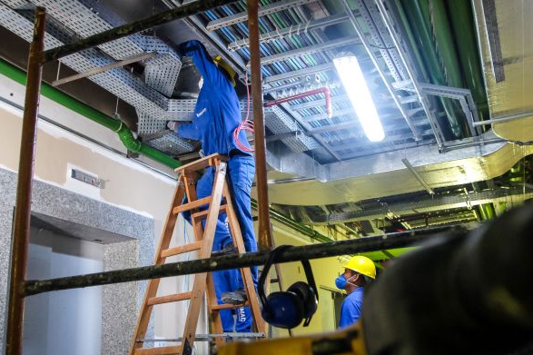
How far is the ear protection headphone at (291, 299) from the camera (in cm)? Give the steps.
Opposite edges: (289, 245), (290, 332)
True span parallel to the image plane: about 24.7 cm
Span in pixels = sqrt((290 - 289)^2 + (332 - 245)^2) = 87 px
Focal length: about 460 px
Depth = focal length * true span / span in pixels = 460 * 24.7 / 87 = 130.6 cm
